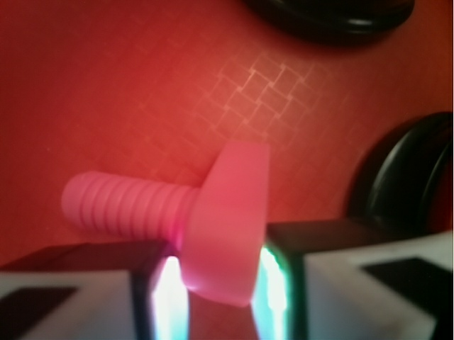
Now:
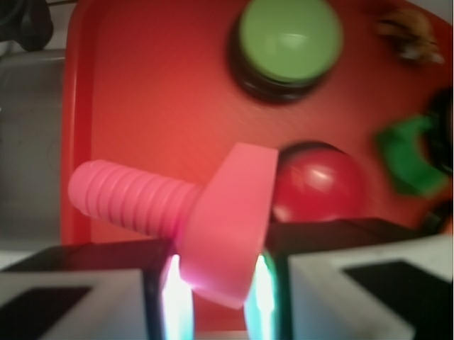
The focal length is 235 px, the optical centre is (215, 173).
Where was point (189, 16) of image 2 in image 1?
out of view
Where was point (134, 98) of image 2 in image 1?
[39, 91]
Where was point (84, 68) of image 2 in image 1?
out of view
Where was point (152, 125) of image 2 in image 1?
[87, 141]
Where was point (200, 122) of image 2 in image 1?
[197, 113]
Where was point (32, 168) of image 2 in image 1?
out of view
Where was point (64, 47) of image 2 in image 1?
out of view
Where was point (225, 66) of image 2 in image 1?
out of view
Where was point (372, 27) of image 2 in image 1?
out of view
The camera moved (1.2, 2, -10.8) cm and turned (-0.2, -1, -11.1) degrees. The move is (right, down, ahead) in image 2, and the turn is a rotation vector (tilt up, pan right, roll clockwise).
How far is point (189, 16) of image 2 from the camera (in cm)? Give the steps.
In image 1: out of view, so can't triangulate
Depth by eye ≈ 18.7 cm
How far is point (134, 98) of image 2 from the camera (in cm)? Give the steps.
In image 1: (39, 91)
Lens distortion: too large to triangulate
Depth by eye ≈ 18.6 cm
